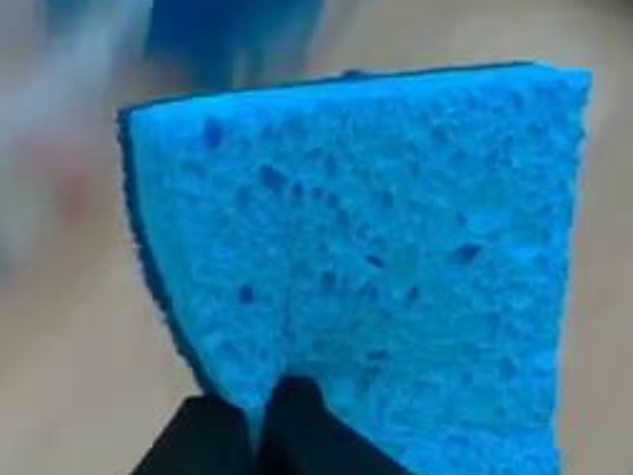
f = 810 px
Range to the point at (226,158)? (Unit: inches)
It's about 3.7 in away.
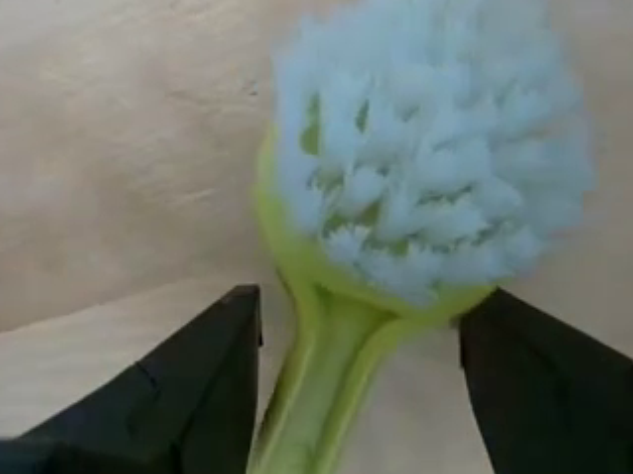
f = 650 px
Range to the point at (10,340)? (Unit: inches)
It's about 4.9 in away.
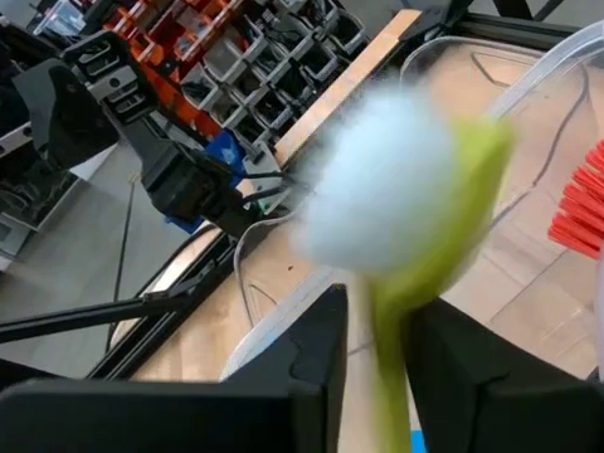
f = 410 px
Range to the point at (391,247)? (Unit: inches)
It's about 3.2 in away.
